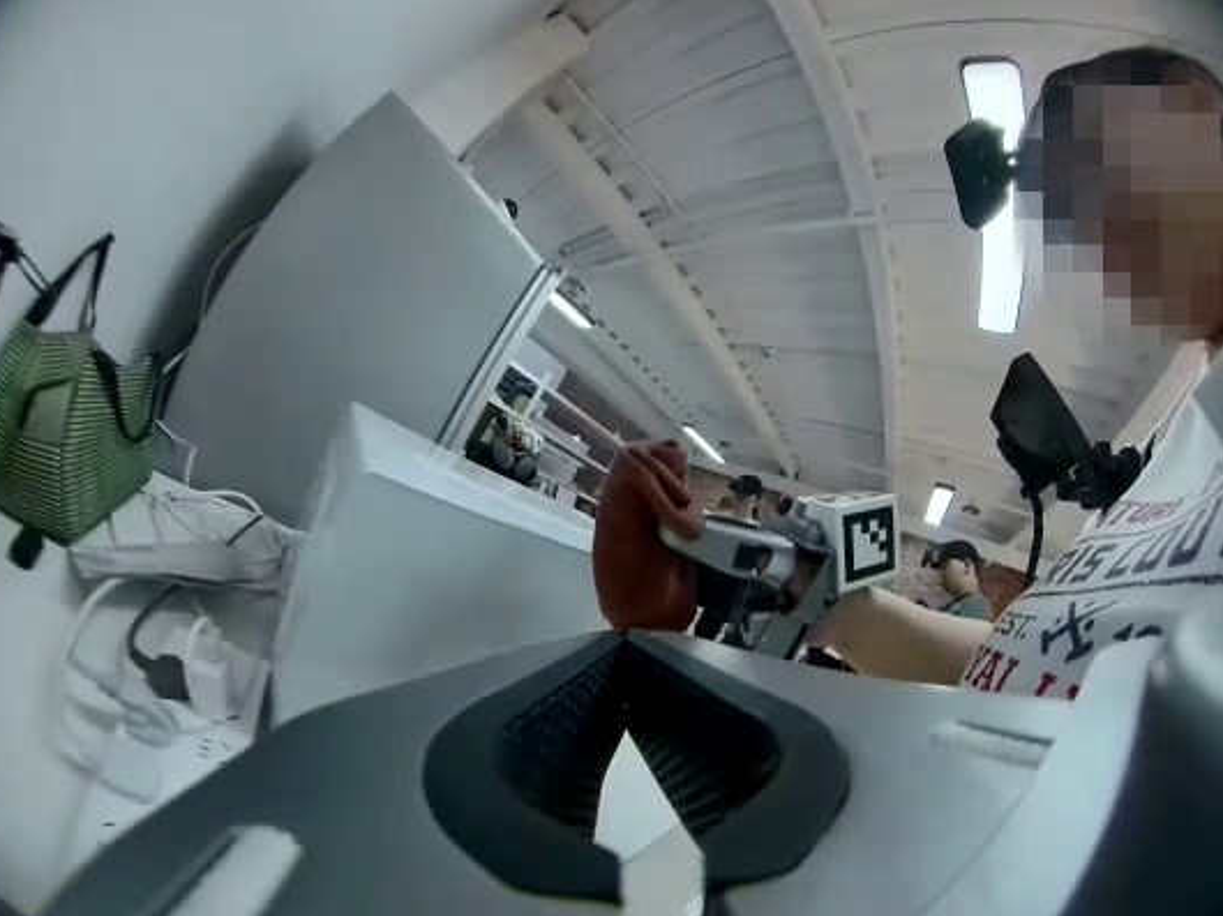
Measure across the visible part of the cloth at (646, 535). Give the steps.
Real span ≈ 7.4 cm
Edges: (594, 535), (698, 535)
Span in pixels = 698 − 594 = 104 px
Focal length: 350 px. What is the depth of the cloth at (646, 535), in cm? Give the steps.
Depth = focal length × real span ÷ span in pixels = 350 × 7.4 ÷ 104 = 24.9 cm
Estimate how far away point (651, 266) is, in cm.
236.7
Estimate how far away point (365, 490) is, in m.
0.17
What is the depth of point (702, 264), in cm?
235.3
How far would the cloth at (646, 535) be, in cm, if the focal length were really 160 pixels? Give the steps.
Depth = focal length × real span ÷ span in pixels = 160 × 7.4 ÷ 104 = 11.4 cm
